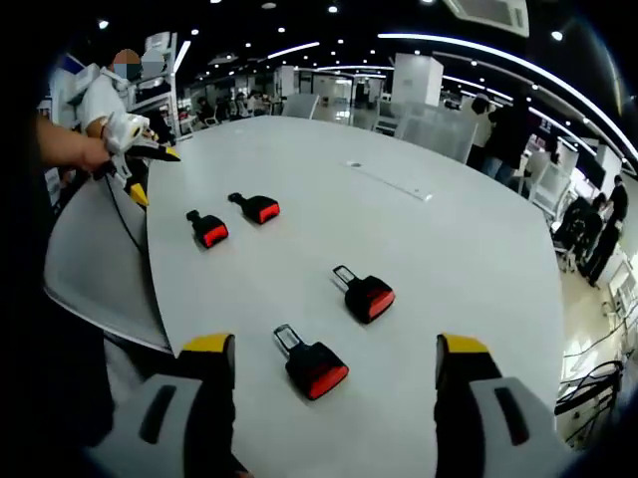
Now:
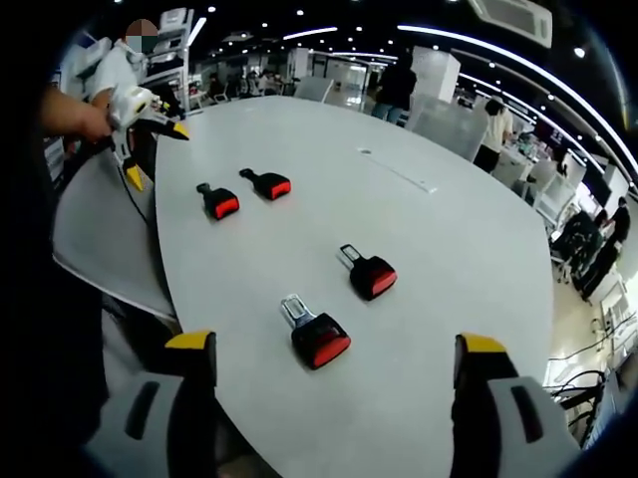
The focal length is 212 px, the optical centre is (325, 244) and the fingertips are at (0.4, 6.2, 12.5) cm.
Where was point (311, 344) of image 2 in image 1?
[307, 376]
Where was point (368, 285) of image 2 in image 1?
[364, 308]
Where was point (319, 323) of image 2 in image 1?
[314, 353]
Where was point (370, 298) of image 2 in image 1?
[367, 321]
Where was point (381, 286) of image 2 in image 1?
[378, 308]
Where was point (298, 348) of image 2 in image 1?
[294, 378]
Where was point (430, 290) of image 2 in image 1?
[430, 306]
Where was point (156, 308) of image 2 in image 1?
[149, 340]
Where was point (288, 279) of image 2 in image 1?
[280, 306]
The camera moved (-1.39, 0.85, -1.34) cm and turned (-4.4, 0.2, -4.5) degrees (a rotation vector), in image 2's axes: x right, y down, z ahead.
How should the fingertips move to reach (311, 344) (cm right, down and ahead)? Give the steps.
Same point in image 1: (307, 376)
Lens distortion: too large to triangulate
Depth ≈ 19.1 cm
Right of the camera ≈ -1.3 cm
Down from the camera ≈ 9.9 cm
From the fingertips = (right, down, depth) - fingertips = (-1.3, 9.9, 19.1) - (0.4, 6.2, 12.5) = (-1.7, 3.7, 6.6) cm
Would the fingertips close on that exact spot? no
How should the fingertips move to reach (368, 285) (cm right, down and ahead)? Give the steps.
Same point in image 1: (364, 308)
Lens distortion: too large to triangulate
Depth ≈ 24.9 cm
Right of the camera ≈ 5.2 cm
Down from the camera ≈ 5.0 cm
From the fingertips = (right, down, depth) - fingertips = (5.2, 5.0, 24.9) - (0.4, 6.2, 12.5) = (4.8, -1.2, 12.4) cm
Would the fingertips close on that exact spot? no
